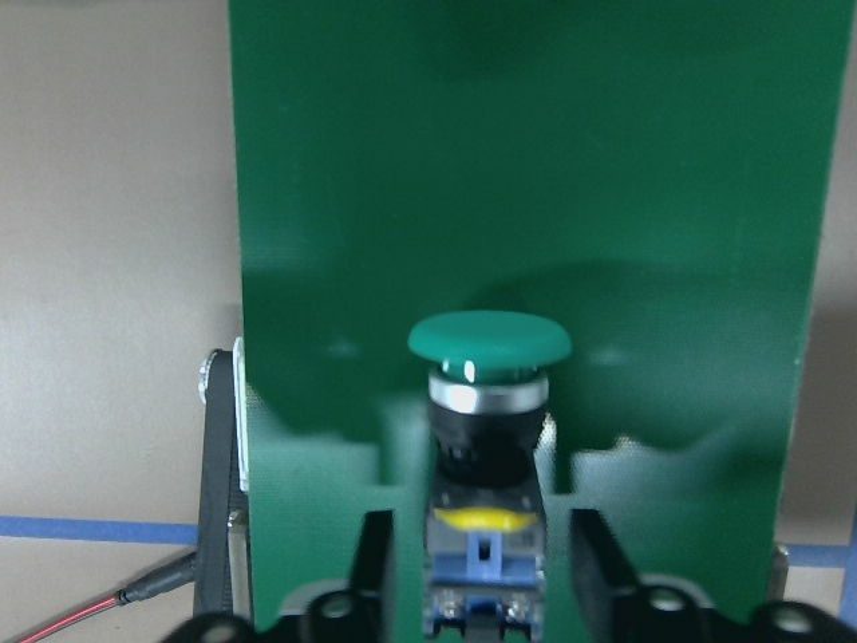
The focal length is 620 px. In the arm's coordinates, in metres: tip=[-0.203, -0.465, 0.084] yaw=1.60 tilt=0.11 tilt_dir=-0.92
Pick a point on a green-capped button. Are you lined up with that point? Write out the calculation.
Green-capped button: pixel (489, 347)
Going straight down, the gripper lands at: (480, 546)
Offset right in the picture ≈ 0.004 m
Offset up in the picture ≈ 0.053 m
Picture right, in the arm's axes = (cos(yaw), sin(yaw)) = (cos(1.60), sin(1.60)) = (-0.029, 1.000)
Picture up, in the arm's axes = (-sin(yaw), cos(yaw)) = (-1.000, -0.029)
Move = offset right · picture right + offset up · picture up = 0.004 · (-0.029, 1.000) + 0.053 · (-1.000, -0.029) = (-0.053, 0.002) m
Goal = tip + move = (-0.203, -0.465) + (-0.053, 0.002) = (-0.256, -0.463) m
Distance to move = √((-0.053)² + 0.002²) = 0.053 m
Lined up (within 0.02 m)? 0.053 ≥ 0.02, so no
